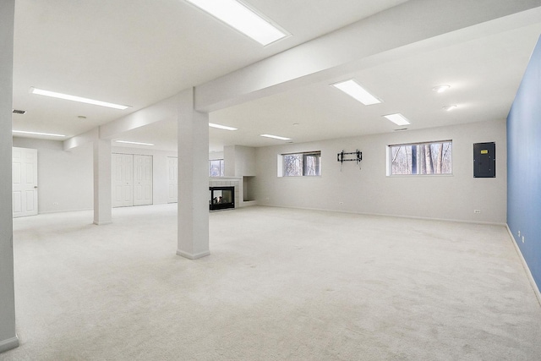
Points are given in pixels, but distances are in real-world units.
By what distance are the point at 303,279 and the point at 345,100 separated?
3.29m

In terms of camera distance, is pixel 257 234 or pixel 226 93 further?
pixel 257 234

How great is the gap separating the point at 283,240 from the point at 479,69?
3.99 m

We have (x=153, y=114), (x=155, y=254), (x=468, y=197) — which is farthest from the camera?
(x=468, y=197)

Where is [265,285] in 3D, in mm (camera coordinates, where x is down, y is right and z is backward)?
(1179, -52, -2992)

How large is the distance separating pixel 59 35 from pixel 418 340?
162 inches

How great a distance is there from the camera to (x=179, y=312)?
2377mm

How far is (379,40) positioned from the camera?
87.1 inches

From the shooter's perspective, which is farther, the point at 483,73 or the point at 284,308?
the point at 483,73

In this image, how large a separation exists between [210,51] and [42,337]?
117 inches

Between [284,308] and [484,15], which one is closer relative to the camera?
[484,15]

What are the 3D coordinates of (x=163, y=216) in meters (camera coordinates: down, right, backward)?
(1.14, -3.43, -8.53)

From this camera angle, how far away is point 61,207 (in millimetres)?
9875

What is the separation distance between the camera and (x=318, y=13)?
2.25 metres

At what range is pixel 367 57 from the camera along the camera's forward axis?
2.31 m

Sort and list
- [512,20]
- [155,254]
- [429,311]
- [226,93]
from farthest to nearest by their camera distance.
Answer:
[155,254]
[226,93]
[429,311]
[512,20]

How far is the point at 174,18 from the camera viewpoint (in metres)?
2.31

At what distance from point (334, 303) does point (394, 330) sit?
59 cm

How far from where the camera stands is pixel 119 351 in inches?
72.4

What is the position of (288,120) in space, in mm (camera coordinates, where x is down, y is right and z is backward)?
(-1474, 446, -6531)

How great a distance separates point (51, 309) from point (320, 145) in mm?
8873

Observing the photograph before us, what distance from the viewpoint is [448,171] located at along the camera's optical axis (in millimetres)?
8602

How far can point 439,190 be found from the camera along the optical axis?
7.42m
